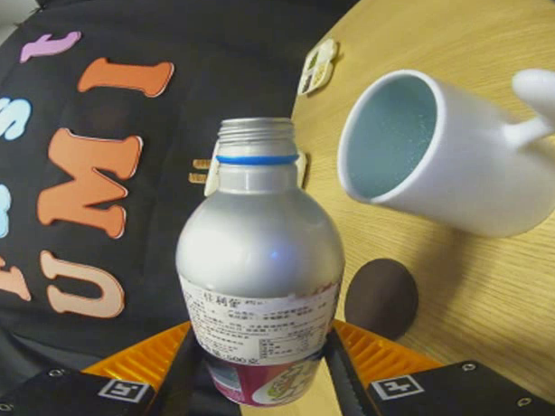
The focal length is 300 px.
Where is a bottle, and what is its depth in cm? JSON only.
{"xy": [258, 262], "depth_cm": 9.0}
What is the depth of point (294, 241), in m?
0.093
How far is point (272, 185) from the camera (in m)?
0.098
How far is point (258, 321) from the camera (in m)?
0.096
